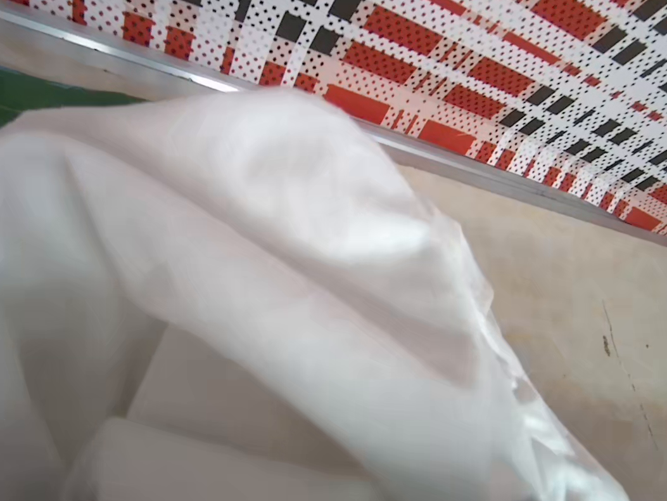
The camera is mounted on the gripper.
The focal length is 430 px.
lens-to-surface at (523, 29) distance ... 379 mm
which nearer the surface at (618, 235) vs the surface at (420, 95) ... the surface at (420, 95)
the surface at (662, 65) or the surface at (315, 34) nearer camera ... the surface at (315, 34)
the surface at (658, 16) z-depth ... 377 mm
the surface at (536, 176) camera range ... 543 mm
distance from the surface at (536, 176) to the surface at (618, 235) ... 130 mm
